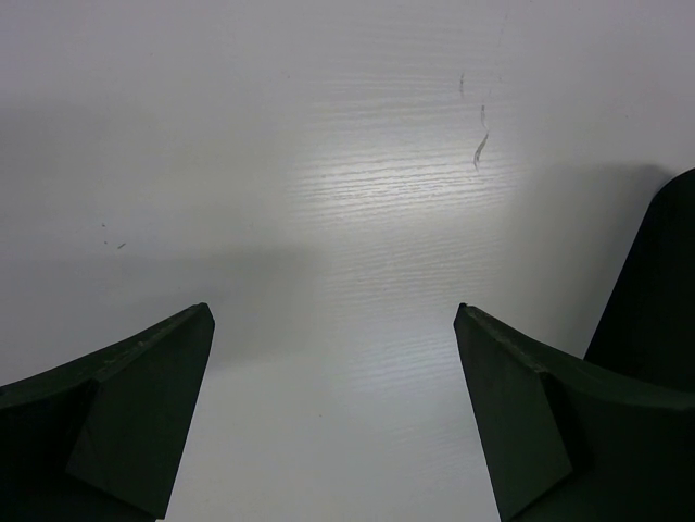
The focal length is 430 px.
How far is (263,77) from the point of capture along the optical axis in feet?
0.737

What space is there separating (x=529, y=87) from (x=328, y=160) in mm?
139

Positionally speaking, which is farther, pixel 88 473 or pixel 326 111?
pixel 326 111

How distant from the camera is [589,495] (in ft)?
0.242

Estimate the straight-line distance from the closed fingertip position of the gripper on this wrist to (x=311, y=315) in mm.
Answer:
109

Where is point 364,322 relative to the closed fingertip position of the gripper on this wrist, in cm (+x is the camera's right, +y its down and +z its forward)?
(1.5, 1.9, 11.6)

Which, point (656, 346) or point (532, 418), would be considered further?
point (656, 346)

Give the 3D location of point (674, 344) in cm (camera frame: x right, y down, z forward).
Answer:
(20.6, 5.3, 26.9)

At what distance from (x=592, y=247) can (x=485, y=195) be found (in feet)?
0.320

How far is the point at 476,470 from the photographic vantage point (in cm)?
31.1

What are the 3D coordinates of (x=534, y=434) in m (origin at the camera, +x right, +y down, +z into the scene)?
(0.040, 0.037, 0.092)

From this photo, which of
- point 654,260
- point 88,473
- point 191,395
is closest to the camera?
point 88,473

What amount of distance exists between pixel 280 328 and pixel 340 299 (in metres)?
0.040

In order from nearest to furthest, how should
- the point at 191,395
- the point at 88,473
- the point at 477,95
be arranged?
the point at 88,473 < the point at 191,395 < the point at 477,95

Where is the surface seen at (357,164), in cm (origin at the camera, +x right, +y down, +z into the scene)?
(0.4, -5.6, 24.7)

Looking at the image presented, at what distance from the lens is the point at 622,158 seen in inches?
11.71

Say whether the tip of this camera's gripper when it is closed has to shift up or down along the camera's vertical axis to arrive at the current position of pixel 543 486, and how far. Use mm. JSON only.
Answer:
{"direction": "down", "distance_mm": 28}

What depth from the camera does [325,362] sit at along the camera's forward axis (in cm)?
26.4

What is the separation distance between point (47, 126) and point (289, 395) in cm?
19.1

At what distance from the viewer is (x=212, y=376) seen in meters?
0.246

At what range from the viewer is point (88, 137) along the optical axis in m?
0.208

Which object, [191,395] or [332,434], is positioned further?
[332,434]

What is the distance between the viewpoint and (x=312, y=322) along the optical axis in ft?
0.841

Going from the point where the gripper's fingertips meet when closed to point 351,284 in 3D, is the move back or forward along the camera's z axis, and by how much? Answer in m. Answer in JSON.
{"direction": "forward", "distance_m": 0.110}

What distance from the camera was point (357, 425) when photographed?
0.278 meters

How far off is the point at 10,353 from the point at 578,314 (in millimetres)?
355

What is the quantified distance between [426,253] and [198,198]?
0.139 metres
